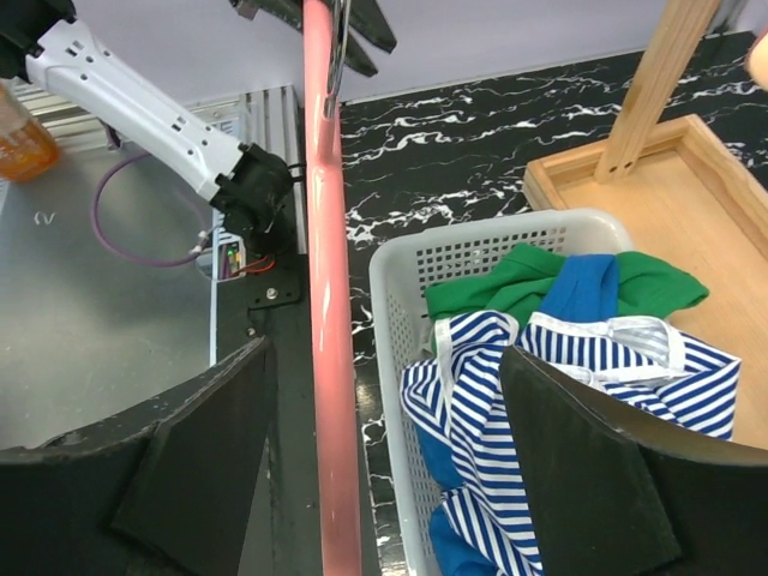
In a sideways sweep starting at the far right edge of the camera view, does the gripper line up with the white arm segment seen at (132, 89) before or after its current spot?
After

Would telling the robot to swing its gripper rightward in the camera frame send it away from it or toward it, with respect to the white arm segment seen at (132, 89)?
Away from it

